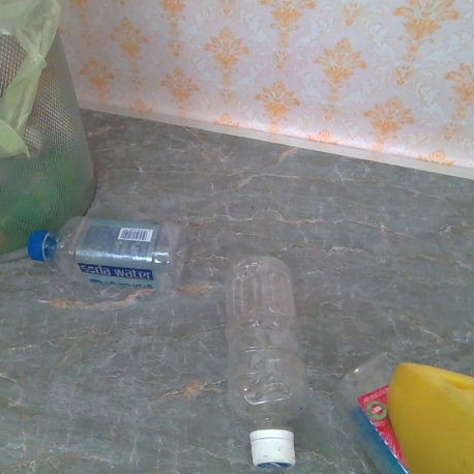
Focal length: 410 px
Question: Suppose the blue-capped bottle at (115, 253) and the white-capped bottle at (264, 348) swapped spots. In the image, which side of the white-capped bottle at (264, 348) would the blue-capped bottle at (115, 253) then be on: right or left?
Answer: Right

Question: In a 180-degree rotated copy of this photo, is the gripper to the left of the white-capped bottle at (264, 348)?
Answer: No

Question: Which direction of camera yaw, right or left, would take the blue-capped bottle at (115, 253) farther from the middle of the image?
Answer: Right

